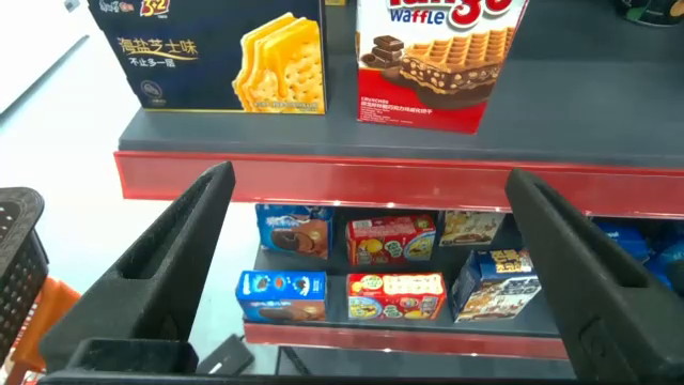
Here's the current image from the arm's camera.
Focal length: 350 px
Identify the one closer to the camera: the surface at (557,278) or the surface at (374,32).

The surface at (557,278).

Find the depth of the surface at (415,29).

About 21.9cm.

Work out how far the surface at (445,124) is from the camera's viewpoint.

About 27.4cm.

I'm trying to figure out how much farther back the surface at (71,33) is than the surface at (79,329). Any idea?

About 213.3cm.

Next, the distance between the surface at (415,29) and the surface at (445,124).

About 8.1cm.

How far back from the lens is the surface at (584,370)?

About 8.2cm.

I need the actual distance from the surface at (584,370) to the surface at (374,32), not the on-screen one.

About 20.8cm.

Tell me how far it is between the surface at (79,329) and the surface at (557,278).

About 11.1cm.

